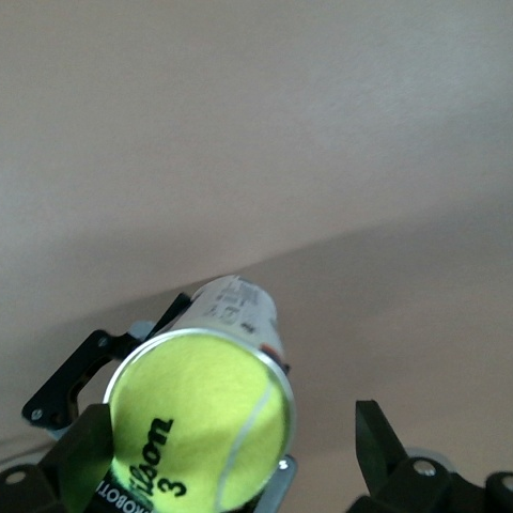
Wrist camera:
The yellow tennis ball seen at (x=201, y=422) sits 14 cm from the camera.
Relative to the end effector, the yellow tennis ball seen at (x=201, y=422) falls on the left.
